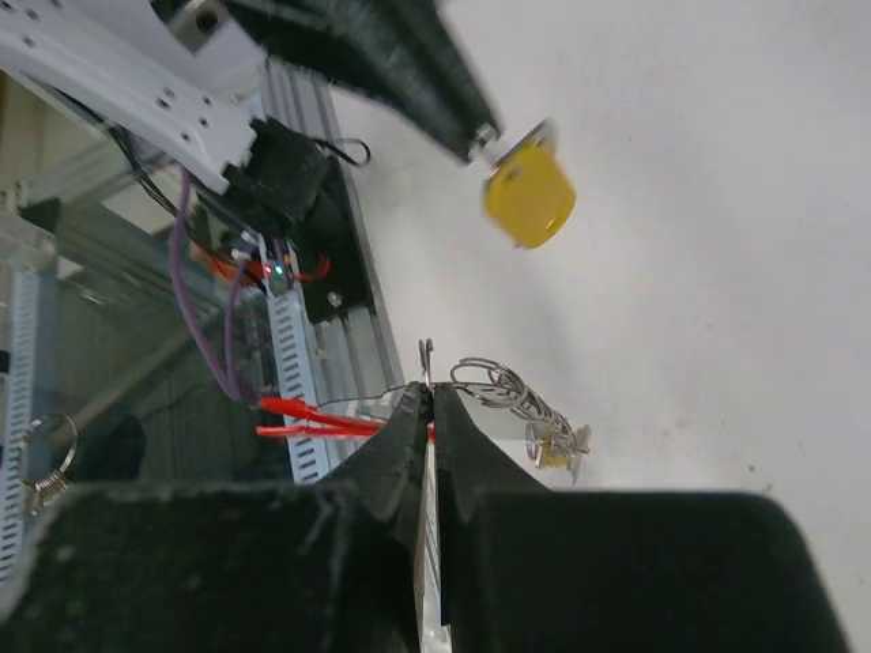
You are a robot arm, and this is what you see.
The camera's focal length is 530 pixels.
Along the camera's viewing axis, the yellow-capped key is 12.6 cm out.
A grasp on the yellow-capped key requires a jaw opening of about 1.9 cm.
